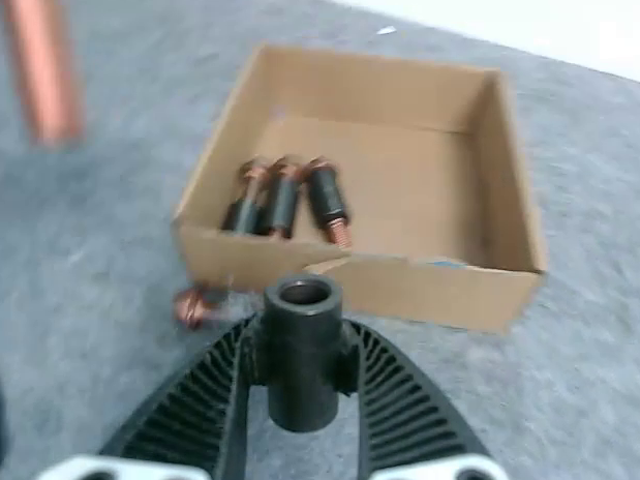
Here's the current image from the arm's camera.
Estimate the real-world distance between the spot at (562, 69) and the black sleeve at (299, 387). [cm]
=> About 38.0 centimeters
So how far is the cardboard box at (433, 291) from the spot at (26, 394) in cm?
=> About 17.6 centimeters
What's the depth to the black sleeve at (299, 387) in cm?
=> About 11.1 centimeters
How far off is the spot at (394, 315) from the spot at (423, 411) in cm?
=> About 13.6 centimeters
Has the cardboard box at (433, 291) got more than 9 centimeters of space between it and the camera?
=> Yes
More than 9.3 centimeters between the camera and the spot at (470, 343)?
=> Yes
